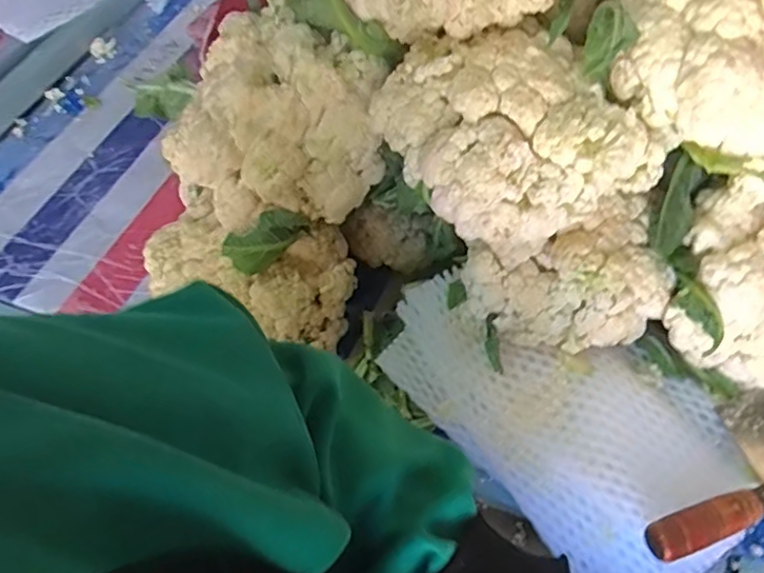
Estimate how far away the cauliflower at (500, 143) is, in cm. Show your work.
Edges: (423, 41), (593, 220)
True size ≈ 19.0 cm
Size in the image = √((593 - 423)² + (220 - 41)²) = 247 px
Focal length ≈ 620 px
Depth = focal length × true size / size in the image = 620 × 19.0 / 247 = 47.7 cm
